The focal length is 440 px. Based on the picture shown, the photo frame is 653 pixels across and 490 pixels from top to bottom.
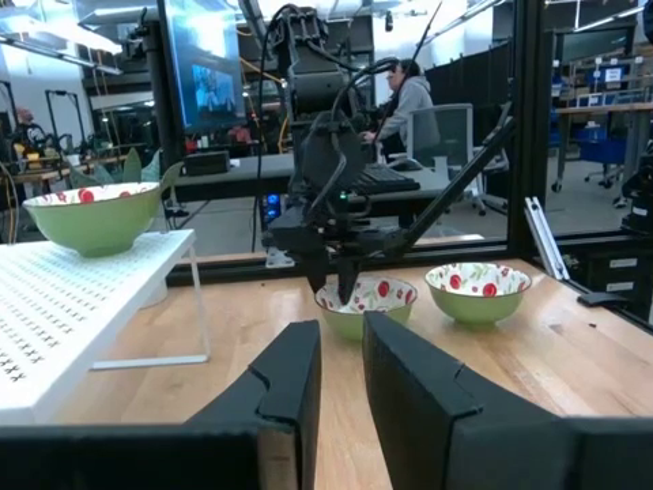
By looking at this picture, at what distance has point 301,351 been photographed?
0.081 m

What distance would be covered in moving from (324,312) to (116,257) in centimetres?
25.4

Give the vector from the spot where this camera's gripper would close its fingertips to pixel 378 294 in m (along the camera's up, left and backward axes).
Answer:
(-0.045, -0.065, -0.469)

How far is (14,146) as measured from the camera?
3491mm

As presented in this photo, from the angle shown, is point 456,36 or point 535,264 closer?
point 535,264

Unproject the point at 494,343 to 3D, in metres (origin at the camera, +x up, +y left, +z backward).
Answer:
(-0.108, -0.183, -0.495)

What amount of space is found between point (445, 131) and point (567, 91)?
2792mm

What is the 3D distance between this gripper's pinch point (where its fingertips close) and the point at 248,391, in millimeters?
46

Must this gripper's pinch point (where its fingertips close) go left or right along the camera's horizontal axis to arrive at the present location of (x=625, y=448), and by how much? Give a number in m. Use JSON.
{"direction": "right", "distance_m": 0.022}

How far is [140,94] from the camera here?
4.335 m

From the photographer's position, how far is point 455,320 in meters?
0.556

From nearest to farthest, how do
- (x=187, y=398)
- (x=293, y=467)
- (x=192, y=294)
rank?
1. (x=293, y=467)
2. (x=187, y=398)
3. (x=192, y=294)

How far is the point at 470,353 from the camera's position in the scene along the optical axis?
18.81 inches

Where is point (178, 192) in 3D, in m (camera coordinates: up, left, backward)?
(0.141, 0.398, -1.159)

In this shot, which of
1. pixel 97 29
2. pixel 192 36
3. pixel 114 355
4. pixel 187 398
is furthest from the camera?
pixel 97 29

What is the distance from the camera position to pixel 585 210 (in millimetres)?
3439

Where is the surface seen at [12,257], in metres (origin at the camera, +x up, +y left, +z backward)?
(-0.012, 0.299, -0.395)

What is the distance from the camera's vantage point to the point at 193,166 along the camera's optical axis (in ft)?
3.970

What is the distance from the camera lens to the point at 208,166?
1228 millimetres

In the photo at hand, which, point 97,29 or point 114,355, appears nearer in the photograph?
point 114,355

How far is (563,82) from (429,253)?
4663 mm

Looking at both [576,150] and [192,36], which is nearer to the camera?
[192,36]

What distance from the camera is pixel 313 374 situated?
0.079 m

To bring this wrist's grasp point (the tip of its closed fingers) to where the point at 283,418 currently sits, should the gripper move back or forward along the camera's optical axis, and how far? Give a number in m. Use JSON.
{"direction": "back", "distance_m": 0.052}

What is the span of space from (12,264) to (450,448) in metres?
0.435

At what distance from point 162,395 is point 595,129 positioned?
4997 millimetres

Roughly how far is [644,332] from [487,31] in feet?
14.209
